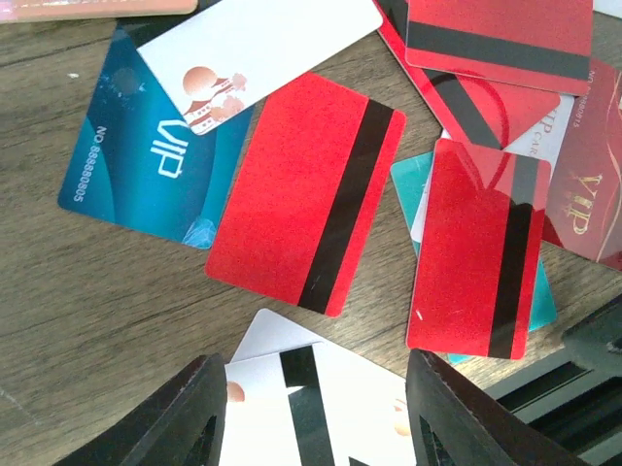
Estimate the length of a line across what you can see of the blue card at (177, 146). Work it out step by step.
Actual size ≈ 5.3 cm
Endpoints: (86, 116), (235, 166)
Size in pixels = √((235 - 86)² + (166 - 116)²) = 157 px
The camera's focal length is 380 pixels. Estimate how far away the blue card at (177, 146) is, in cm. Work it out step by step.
Depth = focal length · actual size / size in pixels = 380 · 5.3 / 157 = 12.8 cm
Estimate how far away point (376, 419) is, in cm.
14.9
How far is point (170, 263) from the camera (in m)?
0.135
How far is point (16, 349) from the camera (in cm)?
12.6
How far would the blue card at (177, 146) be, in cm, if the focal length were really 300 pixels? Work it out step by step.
Depth = focal length · actual size / size in pixels = 300 · 5.3 / 157 = 10.1 cm
